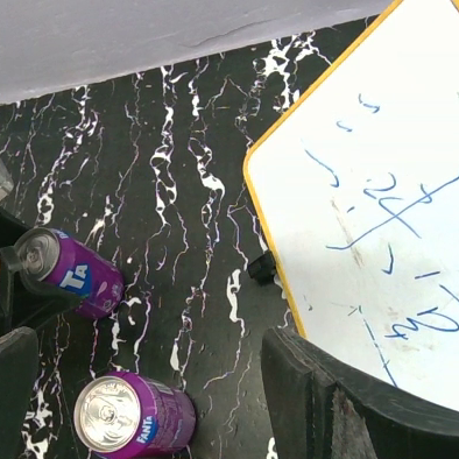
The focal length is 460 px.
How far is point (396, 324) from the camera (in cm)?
31.6
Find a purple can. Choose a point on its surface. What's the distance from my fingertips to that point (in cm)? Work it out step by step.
Where the fingertips would meet: pixel (149, 335), depth ≈ 14.9 cm
Purple can: pixel (131, 416), depth ≈ 32.6 cm
Ahead = object depth - fingertip depth = 32.6 - 14.9 = 17.7 cm
Right of the fingertips ≈ -2.3 cm
Down from the fingertips ≈ 7.8 cm
Distance = √(ahead² + right² + down²) = √(17.7² + (-2.3)² + 7.8²) = 19.5 cm
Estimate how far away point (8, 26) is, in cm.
54.9
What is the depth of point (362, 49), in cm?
34.4
